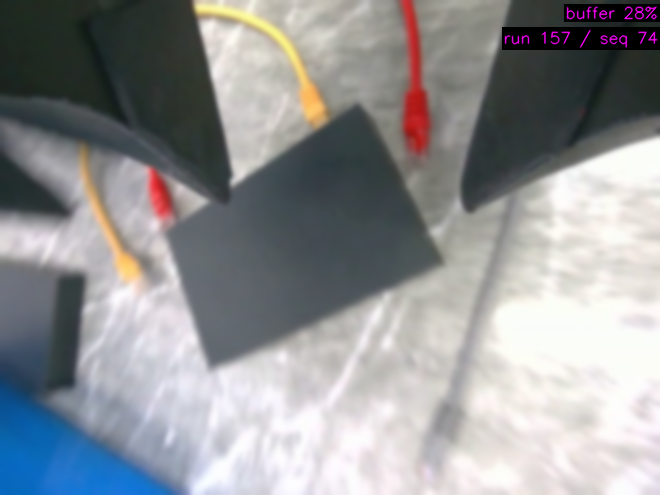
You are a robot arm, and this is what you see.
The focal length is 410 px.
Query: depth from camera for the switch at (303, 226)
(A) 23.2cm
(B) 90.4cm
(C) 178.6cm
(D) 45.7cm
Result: A
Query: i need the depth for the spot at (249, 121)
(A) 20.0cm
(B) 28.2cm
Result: B
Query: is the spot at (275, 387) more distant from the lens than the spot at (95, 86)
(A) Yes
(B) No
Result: A
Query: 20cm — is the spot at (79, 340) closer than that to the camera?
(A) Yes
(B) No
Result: B
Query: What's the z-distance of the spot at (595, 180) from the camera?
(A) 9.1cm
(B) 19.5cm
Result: B
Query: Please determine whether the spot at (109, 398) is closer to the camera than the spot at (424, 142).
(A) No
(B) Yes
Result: A
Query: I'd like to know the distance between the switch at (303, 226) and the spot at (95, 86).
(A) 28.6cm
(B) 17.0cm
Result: B
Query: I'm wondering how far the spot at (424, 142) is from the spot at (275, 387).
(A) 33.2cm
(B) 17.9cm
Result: B
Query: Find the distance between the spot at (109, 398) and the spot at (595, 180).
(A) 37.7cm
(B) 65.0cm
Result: A
